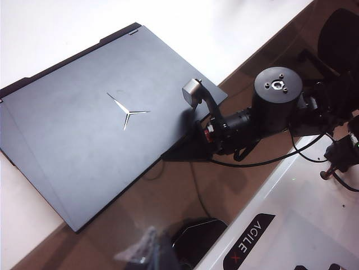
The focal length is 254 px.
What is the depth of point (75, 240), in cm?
102.2
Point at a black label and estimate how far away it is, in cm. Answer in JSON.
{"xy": [245, 245], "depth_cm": 43.6}
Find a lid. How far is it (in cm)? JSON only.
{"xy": [73, 136], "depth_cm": 41.8}
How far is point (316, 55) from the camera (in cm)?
190.4
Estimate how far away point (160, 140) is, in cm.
45.8
